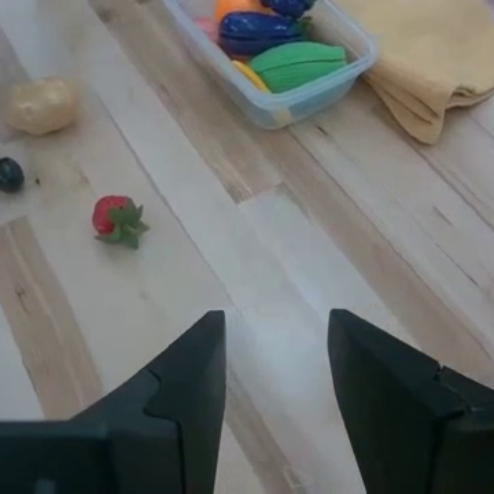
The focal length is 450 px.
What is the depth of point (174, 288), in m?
0.306
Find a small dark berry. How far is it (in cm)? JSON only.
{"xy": [4, 172], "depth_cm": 32.5}
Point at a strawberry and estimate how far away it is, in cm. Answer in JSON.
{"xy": [120, 227], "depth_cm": 30.3}
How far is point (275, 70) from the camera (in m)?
0.354
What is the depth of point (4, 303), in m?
0.297
